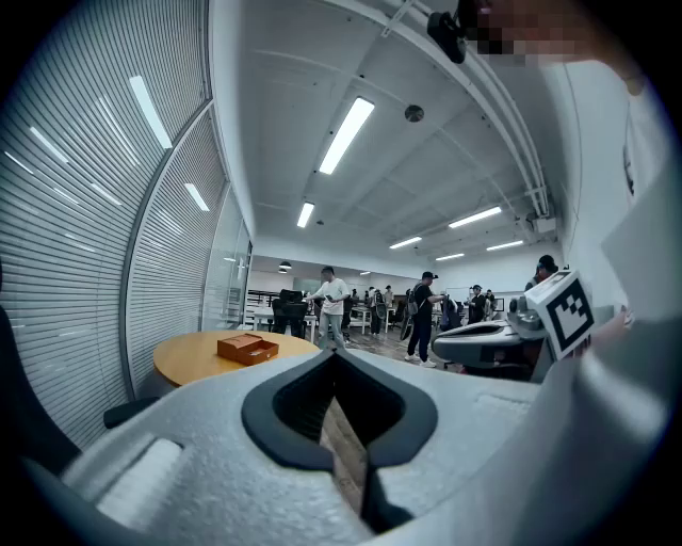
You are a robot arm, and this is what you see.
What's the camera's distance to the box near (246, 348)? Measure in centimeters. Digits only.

78.0

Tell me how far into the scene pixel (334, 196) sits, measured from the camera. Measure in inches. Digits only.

159.3

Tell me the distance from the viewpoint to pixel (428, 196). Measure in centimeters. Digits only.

357.3

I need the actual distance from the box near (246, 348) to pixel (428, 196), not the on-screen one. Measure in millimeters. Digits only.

4600

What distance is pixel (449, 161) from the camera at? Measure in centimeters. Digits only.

238.1

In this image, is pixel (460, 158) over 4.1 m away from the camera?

No.

